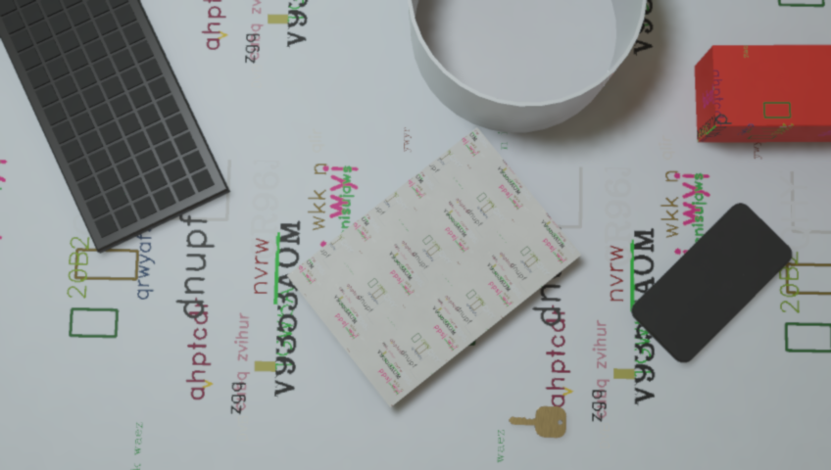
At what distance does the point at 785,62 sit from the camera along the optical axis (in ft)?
3.332

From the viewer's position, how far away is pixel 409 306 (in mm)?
1033

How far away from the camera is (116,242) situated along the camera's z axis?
1.050 m

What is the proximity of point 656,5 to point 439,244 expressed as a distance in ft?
1.005

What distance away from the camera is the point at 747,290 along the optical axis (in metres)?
1.051

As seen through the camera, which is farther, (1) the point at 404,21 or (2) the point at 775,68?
(1) the point at 404,21

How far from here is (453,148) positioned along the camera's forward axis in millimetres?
1052

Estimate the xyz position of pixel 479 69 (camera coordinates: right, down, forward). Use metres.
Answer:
(0.059, -0.153, 1.081)

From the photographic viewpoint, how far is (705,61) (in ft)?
3.427

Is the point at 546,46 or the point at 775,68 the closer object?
the point at 775,68

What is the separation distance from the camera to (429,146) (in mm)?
1075

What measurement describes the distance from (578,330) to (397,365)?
6.60 inches

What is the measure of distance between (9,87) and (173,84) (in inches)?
6.12

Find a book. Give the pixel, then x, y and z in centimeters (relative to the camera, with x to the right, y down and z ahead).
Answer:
(433, 266), at (1.6, 2.8, 103.8)

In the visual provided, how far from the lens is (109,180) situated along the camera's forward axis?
1.053 m

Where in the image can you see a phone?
(711, 283)

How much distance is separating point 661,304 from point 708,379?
79mm

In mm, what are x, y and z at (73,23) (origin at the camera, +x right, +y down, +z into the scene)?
(-313, -193, 1071)
